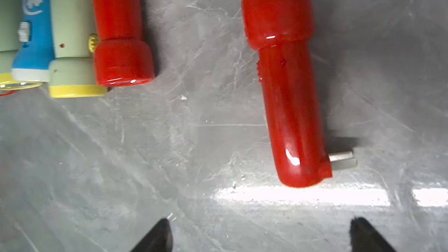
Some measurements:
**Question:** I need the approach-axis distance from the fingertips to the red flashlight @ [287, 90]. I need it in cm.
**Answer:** 7.6 centimeters.

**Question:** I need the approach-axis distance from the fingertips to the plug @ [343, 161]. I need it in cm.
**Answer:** 7.5 centimeters.

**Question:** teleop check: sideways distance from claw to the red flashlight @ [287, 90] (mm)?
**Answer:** 19 millimeters to the right.

